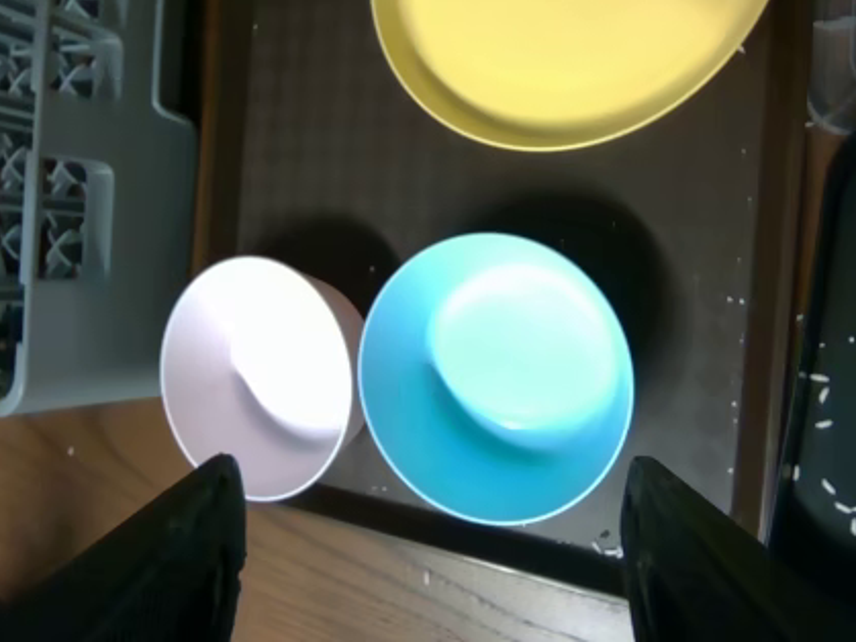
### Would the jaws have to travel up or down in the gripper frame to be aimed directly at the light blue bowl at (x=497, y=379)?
You'd move down.

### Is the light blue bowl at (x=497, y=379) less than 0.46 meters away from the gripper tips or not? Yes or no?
yes

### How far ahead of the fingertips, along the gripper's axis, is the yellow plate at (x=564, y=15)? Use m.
0.255 meters in the pointing direction.

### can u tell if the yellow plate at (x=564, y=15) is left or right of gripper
Right, that's it.

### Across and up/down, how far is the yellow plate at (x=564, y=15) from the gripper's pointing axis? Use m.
Move 0.063 meters right and 0.052 meters up.

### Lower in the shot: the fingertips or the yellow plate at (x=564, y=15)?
In the shot, the fingertips appear lower than the yellow plate at (x=564, y=15).

